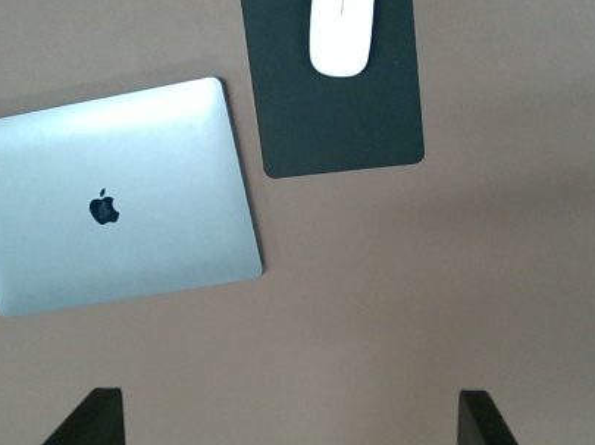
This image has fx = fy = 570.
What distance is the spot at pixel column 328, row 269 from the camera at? About 61.2 centimeters
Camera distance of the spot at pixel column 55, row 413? About 68.8 centimeters
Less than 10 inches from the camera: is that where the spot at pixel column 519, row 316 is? No
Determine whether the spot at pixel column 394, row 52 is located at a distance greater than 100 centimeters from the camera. No
